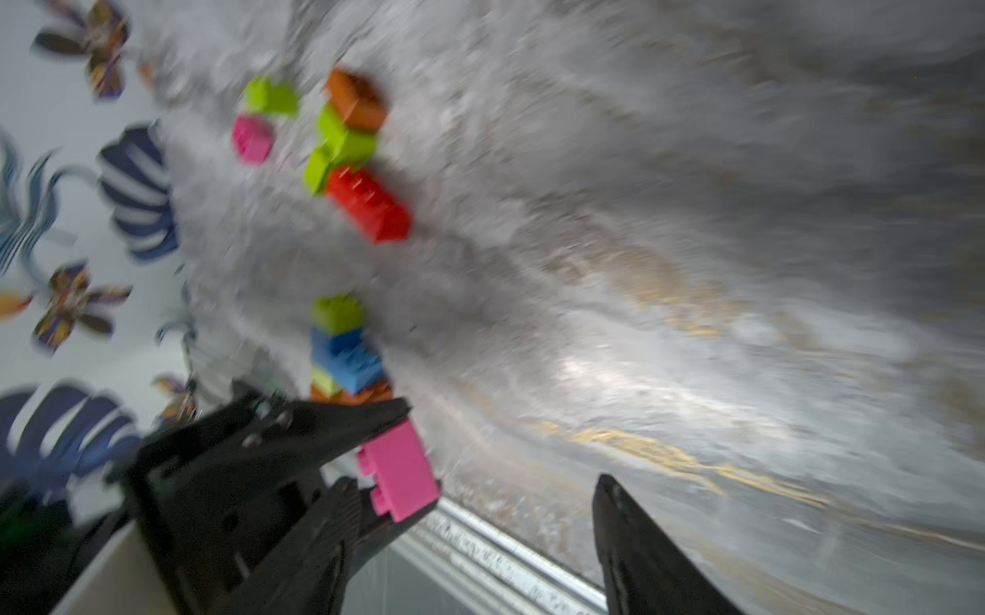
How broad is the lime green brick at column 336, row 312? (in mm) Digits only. 43
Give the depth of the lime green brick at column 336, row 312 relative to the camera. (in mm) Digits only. 292
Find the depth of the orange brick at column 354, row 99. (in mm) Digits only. 232
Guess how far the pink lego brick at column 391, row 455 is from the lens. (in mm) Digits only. 142
